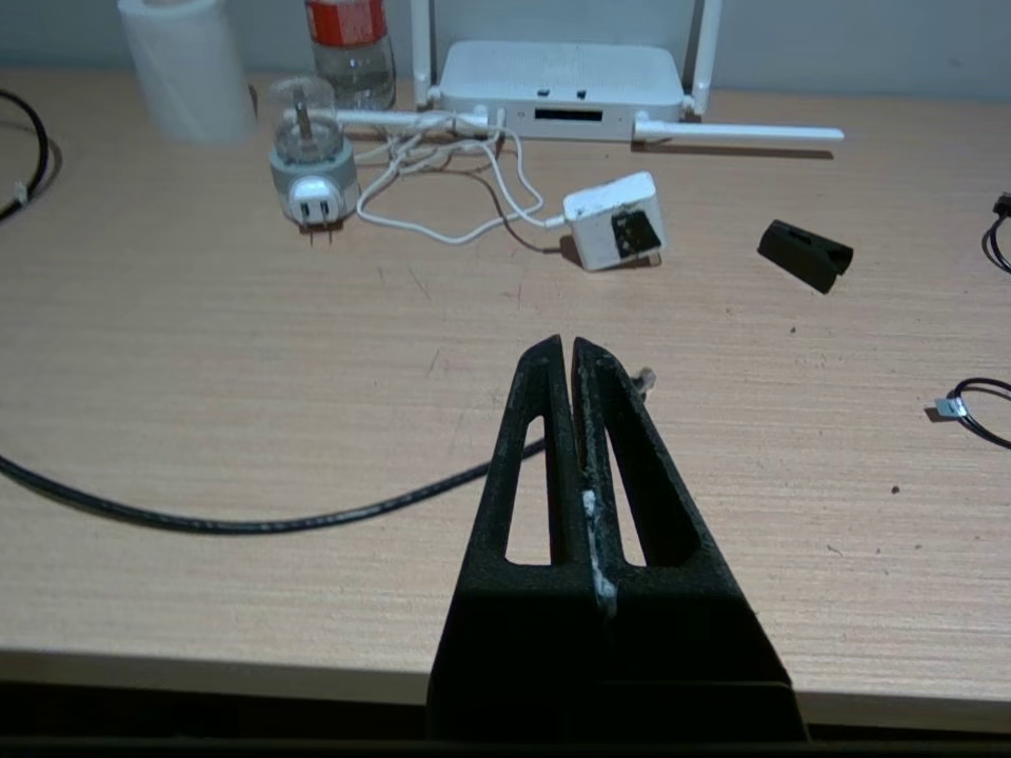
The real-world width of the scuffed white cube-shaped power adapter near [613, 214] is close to 5.6cm.
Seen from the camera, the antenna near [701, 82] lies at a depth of 59.4cm.
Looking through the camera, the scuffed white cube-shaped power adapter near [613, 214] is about 43.1cm away.
